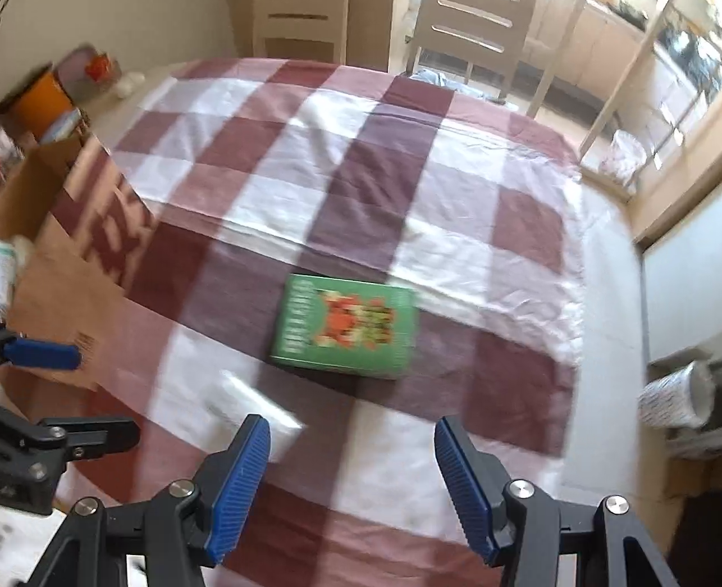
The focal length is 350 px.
The photo places pixel (266, 575) at a depth of 234 millimeters.
As the crow flies, pixel (371, 359) to pixel (281, 301) is 118 millimeters.
In this image, the depth of pixel (586, 114) is roughly 1755 millimeters.
The photo places pixel (371, 359) at a depth of 283 millimeters.
The real-world distance between pixel (586, 114) and pixel (222, 344) is approximately 2559 millimeters.
